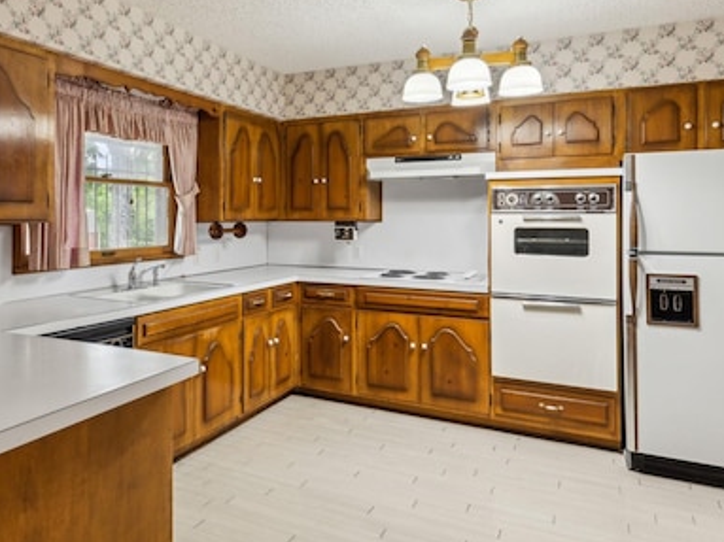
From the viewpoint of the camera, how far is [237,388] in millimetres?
3497

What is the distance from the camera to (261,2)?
2934 millimetres

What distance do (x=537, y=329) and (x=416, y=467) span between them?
1070 millimetres

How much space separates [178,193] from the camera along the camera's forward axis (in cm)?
363

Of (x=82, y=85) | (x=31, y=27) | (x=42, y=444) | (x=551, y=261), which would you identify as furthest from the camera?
(x=551, y=261)

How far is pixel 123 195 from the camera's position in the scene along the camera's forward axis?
11.0ft

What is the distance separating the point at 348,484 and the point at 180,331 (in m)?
1.11

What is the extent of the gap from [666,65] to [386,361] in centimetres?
240

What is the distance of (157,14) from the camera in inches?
119

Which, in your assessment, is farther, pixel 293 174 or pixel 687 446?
pixel 293 174

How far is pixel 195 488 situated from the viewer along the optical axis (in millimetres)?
2799

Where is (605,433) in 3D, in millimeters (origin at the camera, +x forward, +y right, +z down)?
(3546, 1315, 882)

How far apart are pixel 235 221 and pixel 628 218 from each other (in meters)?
2.50

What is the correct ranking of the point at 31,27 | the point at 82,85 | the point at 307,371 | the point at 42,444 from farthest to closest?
the point at 307,371 > the point at 82,85 > the point at 31,27 > the point at 42,444

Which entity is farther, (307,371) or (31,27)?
(307,371)

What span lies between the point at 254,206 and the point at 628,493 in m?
2.72

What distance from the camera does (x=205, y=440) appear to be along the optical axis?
10.8 ft

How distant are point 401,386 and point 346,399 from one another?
1.38 feet

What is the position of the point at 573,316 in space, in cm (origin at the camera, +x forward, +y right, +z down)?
(351, 116, 24)

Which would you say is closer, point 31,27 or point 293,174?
point 31,27

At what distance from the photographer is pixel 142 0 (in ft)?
9.30

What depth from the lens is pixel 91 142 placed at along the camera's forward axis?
3.07 meters

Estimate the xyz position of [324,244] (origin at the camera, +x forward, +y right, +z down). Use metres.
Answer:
(4.73, -0.32, -0.22)
